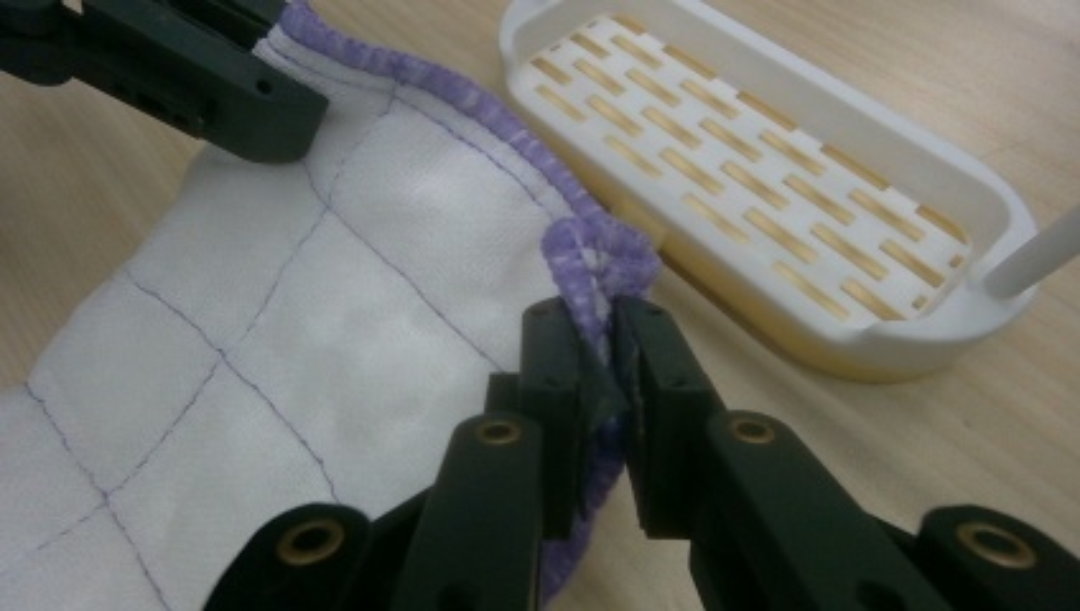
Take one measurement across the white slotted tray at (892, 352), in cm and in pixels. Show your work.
True size ≈ 15.5 cm
Edge pixels: (499, 39), (1005, 323)
Size in pixels = sqrt((1005 - 499)^2 + (323 - 39)^2) = 580 px
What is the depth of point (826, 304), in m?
0.140
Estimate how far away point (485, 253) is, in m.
0.104
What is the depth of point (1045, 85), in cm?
18.9
